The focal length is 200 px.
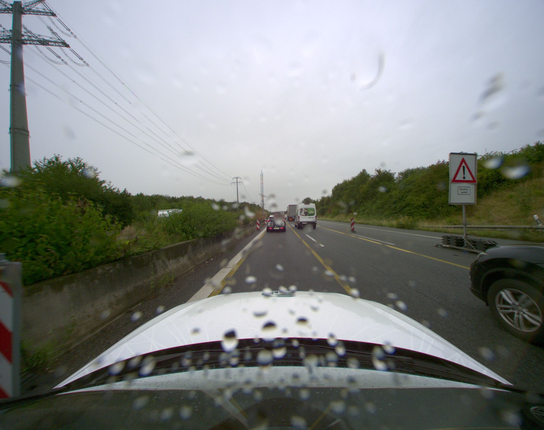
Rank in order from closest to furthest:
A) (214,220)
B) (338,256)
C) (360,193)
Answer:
(338,256), (214,220), (360,193)

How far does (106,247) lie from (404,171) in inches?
1650

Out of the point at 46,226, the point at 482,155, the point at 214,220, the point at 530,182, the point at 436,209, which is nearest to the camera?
the point at 46,226

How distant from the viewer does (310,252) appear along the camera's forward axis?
8210mm

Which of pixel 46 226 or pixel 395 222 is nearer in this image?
pixel 46 226

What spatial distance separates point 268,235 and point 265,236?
1.42m

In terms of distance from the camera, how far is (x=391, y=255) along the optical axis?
7.37m

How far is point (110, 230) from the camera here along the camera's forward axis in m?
3.42

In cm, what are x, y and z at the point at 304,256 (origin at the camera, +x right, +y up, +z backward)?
(105, -153, -743)

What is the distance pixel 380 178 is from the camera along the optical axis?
131ft

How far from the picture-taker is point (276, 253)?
8195mm

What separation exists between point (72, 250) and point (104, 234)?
634 millimetres

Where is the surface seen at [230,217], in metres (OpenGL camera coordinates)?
(-2.28, -0.20, -10.35)

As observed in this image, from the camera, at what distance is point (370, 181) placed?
4593 cm

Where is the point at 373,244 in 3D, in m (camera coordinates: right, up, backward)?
(4.81, -1.48, -10.03)

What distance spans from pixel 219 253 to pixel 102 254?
17.5 feet

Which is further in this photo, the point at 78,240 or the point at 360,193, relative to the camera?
the point at 360,193

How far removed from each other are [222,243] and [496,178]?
2630 cm

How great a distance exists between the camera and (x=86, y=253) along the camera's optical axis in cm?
258

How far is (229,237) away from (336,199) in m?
66.5

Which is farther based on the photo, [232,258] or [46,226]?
[232,258]

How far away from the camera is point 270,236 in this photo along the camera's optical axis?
14541 millimetres

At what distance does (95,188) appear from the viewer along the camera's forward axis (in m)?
25.3
